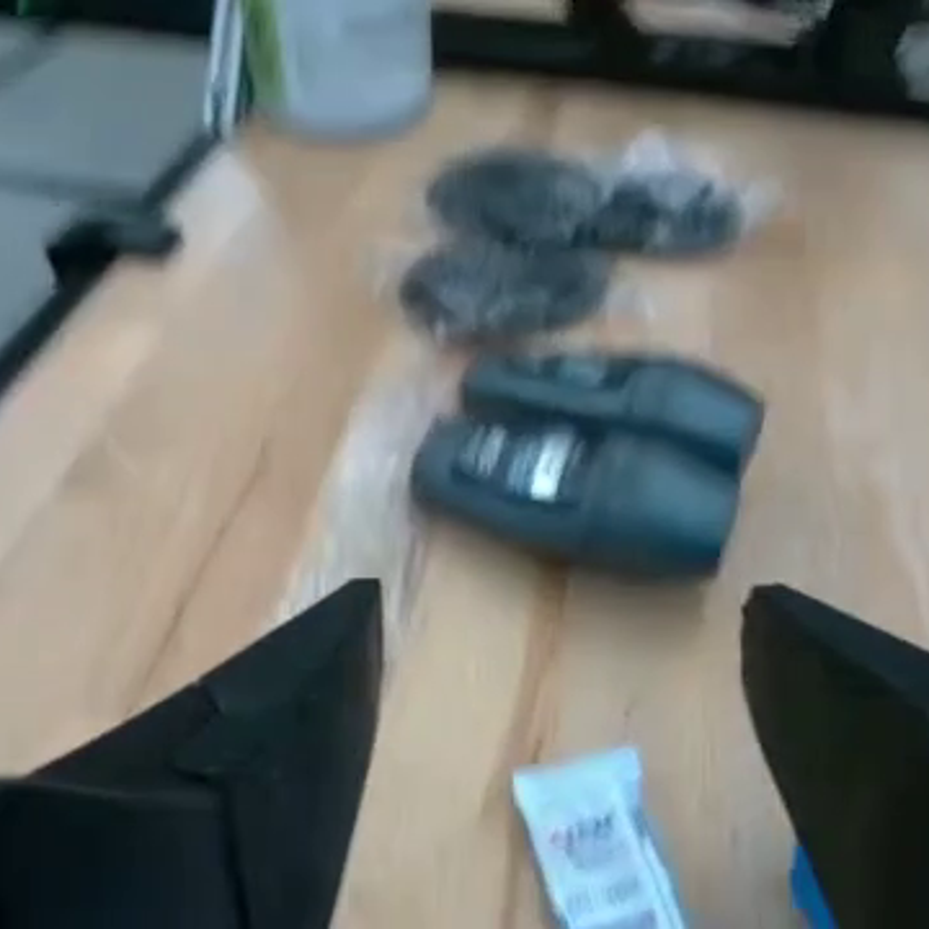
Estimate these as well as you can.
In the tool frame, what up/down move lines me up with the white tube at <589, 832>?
down 0.110 m
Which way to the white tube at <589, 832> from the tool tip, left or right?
right
